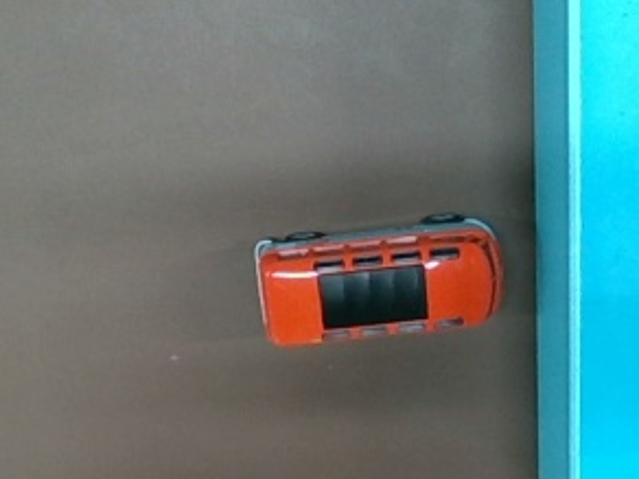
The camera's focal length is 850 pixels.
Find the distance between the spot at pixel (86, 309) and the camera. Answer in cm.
Maybe 45.3 cm.
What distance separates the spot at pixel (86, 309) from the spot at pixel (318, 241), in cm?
Roughly 13.4 cm in a straight line.
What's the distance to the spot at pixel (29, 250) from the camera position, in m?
About 0.448 m.
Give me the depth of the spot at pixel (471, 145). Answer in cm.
44.0 cm.
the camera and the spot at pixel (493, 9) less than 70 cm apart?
Yes.
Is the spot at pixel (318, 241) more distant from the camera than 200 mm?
Yes.
